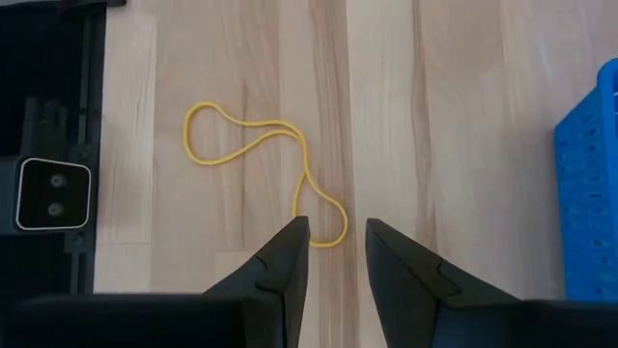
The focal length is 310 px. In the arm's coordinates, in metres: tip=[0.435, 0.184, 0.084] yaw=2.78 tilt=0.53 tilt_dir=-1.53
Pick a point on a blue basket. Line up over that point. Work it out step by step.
Blue basket: pixel (586, 130)
Going straight down, the gripper lands at: (358, 222)
Gap right in the picture ≈ 0.104 m
Gap up in the picture ≈ 0.042 m
Picture right, in the arm's axes = (cos(yaw), sin(yaw)) = (cos(2.78), sin(2.78)) = (-0.935, 0.354)
Picture up, in the arm's axes = (-sin(yaw), cos(yaw)) = (-0.354, -0.935)
Move = gap right × picture right + gap up × picture up = 0.104 × (-0.935, 0.354) + 0.042 × (-0.354, -0.935) = (-0.112, -0.002) m
Target = tip + move = (0.435, 0.184) + (-0.112, -0.002) = (0.323, 0.182) m
Distance to move = √((-0.112)² + (-0.002)²) = 0.112 m
Lined up to begin with (within 0.02 m)? 0.112 ≥ 0.02, so no
